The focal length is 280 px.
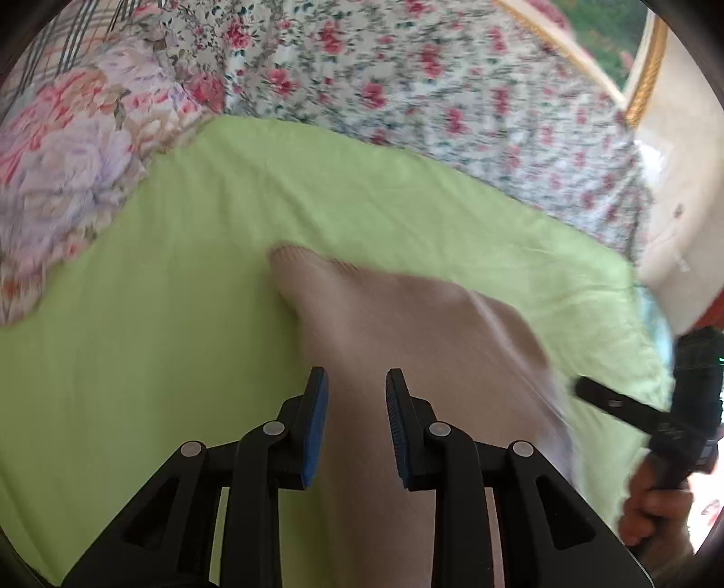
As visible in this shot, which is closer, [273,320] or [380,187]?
[273,320]

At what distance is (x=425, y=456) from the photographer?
0.224 ft

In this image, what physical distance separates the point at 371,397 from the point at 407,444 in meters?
0.06

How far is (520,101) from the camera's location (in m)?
0.33

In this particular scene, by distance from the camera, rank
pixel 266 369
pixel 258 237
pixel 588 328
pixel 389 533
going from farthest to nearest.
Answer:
pixel 588 328 → pixel 258 237 → pixel 266 369 → pixel 389 533

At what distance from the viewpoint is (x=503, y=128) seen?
367 mm

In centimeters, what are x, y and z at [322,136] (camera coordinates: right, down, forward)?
(-5.4, -25.7, 37.3)

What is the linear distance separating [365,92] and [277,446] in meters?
0.44

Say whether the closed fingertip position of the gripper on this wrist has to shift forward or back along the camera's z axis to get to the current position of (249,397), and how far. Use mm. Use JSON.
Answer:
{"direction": "forward", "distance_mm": 43}

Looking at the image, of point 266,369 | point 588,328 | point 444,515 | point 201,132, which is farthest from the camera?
point 588,328

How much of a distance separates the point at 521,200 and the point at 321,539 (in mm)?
609

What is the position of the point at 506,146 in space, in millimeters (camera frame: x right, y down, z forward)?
(268, -282, 392)

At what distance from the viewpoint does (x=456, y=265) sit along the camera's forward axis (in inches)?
13.12

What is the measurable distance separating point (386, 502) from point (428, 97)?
0.49 meters

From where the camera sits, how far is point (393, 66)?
29.7 centimetres

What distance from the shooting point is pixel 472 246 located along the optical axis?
1.183 feet

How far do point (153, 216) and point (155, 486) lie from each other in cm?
28.6

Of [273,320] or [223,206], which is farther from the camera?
[223,206]

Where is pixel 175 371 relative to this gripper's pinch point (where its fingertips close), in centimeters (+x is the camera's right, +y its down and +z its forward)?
(-13.0, 1.4, 3.5)

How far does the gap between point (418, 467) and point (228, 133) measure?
0.43 metres

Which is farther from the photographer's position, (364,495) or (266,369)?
(266,369)

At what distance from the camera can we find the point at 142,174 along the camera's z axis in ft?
0.80

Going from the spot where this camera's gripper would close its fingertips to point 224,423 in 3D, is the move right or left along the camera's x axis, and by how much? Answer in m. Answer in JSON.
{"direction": "left", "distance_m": 0.087}

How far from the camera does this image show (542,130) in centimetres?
36.8

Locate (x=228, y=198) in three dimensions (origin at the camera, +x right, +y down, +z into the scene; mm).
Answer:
(-142, -115, 269)

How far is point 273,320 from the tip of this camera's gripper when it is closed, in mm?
111

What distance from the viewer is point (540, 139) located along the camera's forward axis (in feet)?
1.25
